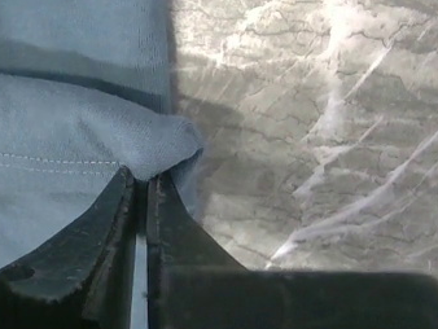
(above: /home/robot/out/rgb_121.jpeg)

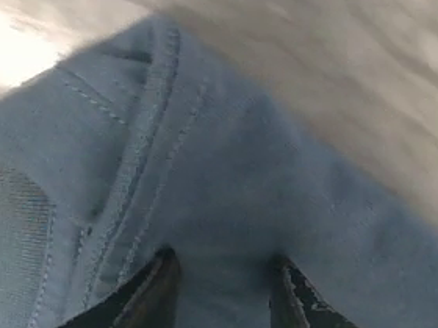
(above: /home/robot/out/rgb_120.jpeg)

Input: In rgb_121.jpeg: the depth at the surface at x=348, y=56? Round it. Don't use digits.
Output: fourteen centimetres
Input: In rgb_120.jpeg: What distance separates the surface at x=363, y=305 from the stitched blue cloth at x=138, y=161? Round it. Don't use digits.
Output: seven centimetres
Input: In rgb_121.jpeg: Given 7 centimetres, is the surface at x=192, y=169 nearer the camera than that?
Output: no
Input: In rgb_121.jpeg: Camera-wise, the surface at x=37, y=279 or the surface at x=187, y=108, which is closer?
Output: the surface at x=37, y=279
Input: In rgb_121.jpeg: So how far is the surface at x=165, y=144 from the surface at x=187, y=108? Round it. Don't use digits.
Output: two centimetres
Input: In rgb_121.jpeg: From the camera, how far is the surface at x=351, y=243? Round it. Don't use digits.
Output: sixteen centimetres
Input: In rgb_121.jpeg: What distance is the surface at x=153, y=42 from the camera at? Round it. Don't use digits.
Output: fifteen centimetres
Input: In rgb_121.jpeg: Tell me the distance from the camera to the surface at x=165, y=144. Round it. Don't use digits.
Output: fourteen centimetres
